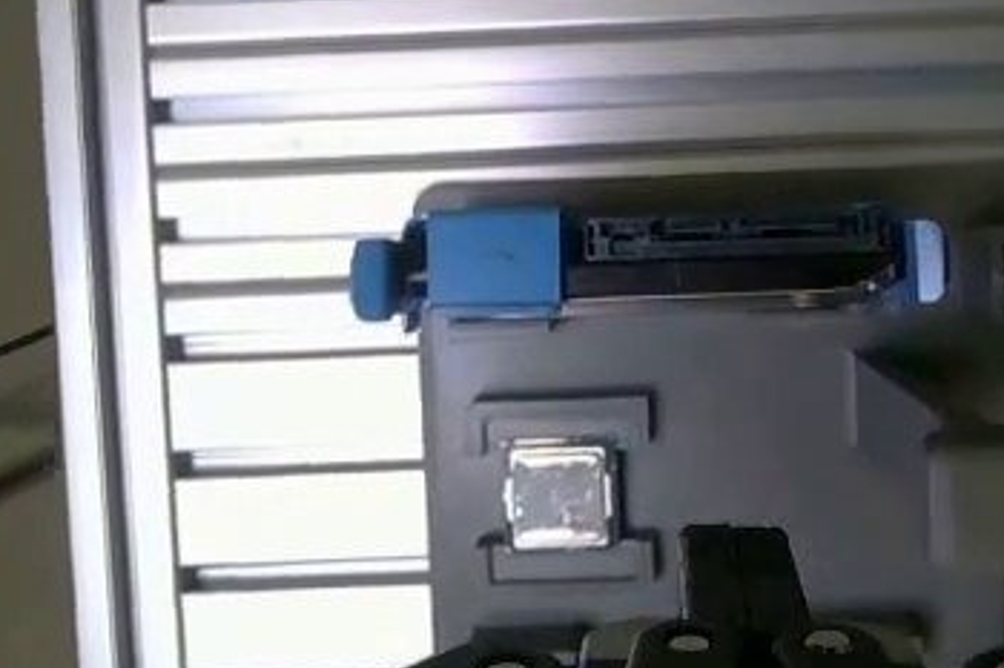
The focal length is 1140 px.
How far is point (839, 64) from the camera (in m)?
0.376
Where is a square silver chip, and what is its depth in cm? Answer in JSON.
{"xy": [557, 483], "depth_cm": 36.3}
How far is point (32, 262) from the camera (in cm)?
117.0
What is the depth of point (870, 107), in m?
0.377
